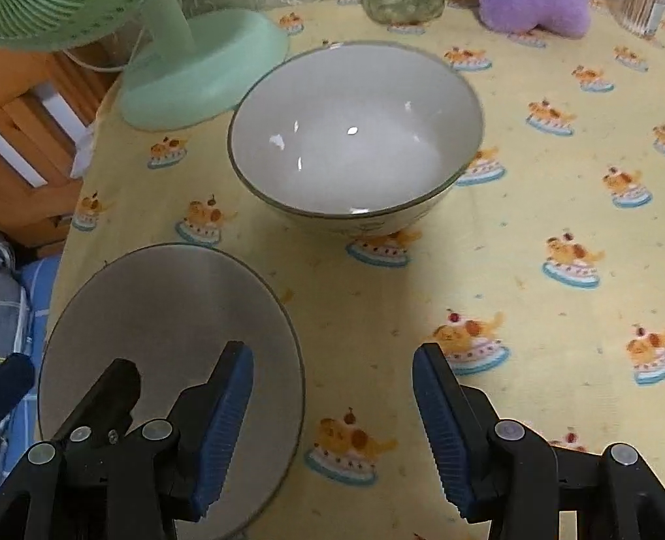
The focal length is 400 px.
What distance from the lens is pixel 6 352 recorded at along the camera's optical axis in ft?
1.769

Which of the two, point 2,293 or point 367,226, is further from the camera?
point 2,293

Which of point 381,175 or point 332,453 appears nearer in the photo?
point 332,453

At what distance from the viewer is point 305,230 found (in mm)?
240

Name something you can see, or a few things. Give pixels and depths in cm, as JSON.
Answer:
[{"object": "white bowl", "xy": [356, 143], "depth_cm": 23.0}, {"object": "tablecloth", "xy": [564, 300], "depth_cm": 19.7}]

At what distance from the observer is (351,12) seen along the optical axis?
34.4 centimetres

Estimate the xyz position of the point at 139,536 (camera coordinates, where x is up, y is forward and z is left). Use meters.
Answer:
(-0.044, 0.049, 0.031)

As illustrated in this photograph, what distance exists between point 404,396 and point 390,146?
5.55 inches

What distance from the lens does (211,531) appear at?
0.106 meters

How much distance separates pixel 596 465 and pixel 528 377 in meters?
0.126

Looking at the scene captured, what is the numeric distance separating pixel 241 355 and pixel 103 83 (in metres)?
0.461

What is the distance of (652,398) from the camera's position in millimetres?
162

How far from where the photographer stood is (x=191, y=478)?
66 mm

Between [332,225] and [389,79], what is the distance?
105 millimetres

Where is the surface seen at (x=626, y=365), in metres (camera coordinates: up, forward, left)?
(-0.055, 0.174, -0.162)

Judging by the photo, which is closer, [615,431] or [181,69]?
[615,431]

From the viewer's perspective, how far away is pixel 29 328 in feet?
1.907

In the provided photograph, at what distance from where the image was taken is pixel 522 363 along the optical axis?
18.7 centimetres
